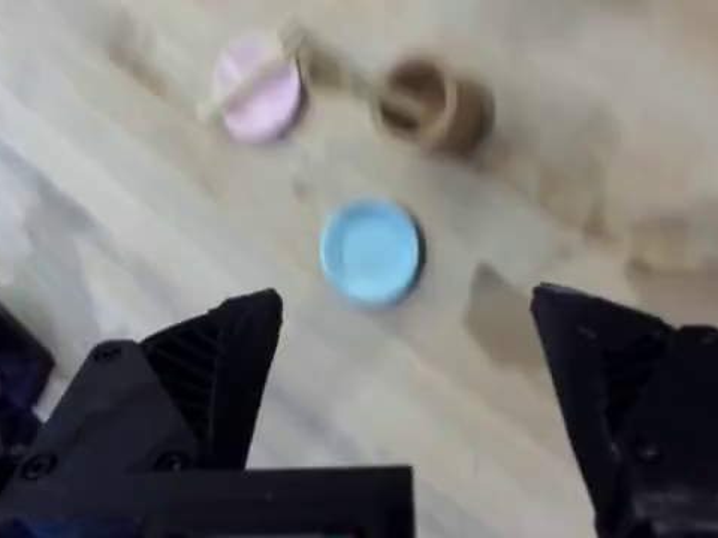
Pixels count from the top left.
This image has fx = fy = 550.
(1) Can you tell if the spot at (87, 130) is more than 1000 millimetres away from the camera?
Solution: no
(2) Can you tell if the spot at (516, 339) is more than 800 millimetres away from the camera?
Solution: no
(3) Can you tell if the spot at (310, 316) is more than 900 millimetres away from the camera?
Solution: no
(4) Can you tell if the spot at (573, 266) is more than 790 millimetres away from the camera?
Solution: no
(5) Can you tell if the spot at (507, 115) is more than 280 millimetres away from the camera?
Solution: yes
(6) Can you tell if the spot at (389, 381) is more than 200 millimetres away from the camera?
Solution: yes
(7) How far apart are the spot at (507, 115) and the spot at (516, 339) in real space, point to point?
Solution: The distance is about 153 millimetres.
